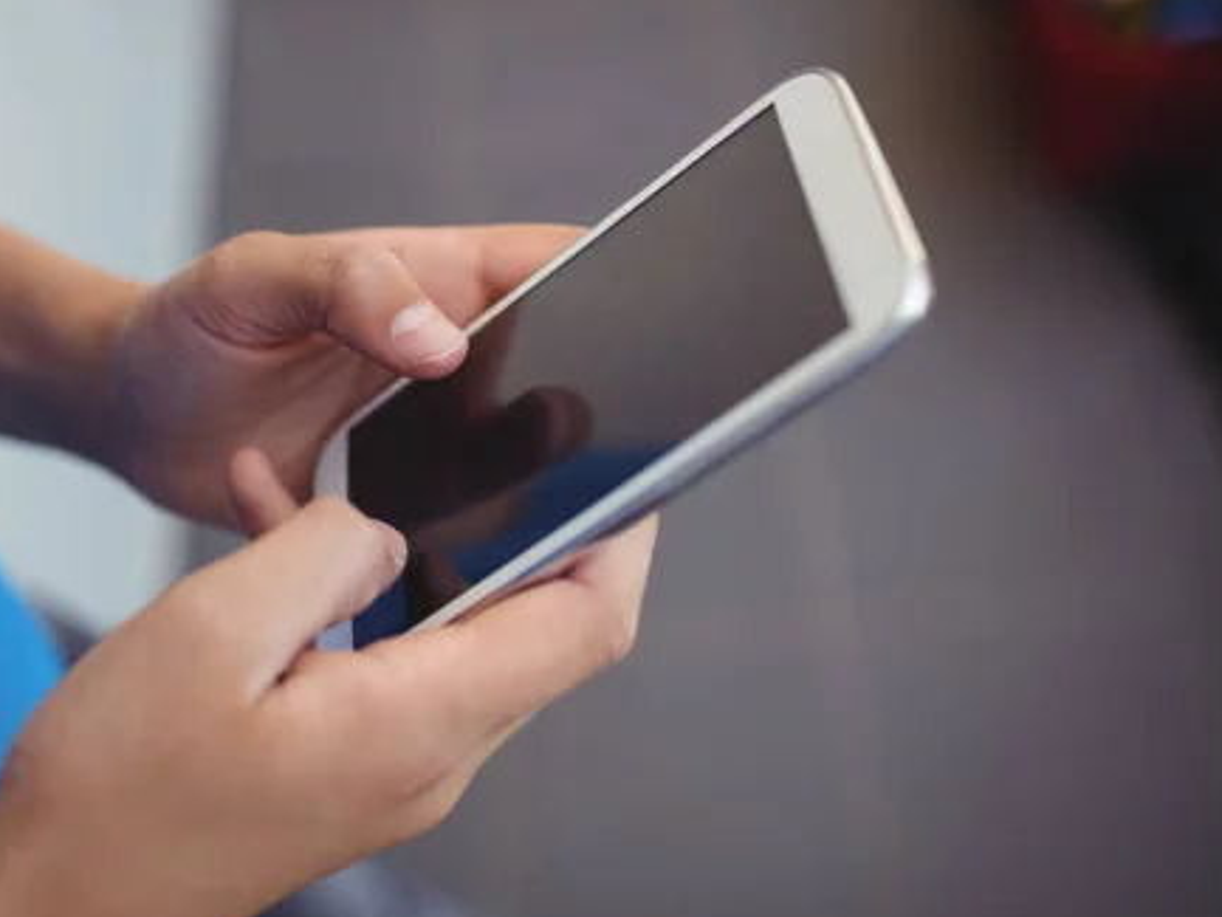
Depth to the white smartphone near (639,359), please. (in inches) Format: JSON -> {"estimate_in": 13}
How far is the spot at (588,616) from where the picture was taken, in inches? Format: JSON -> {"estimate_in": 12}
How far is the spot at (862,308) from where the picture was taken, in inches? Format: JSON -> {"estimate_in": 11}
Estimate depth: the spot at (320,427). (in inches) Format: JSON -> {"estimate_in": 15}
